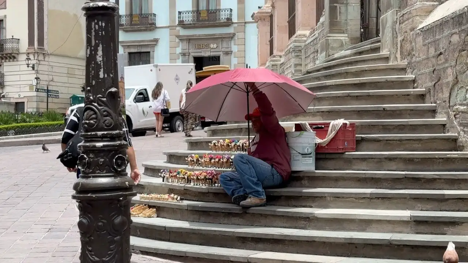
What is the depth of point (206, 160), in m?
8.02
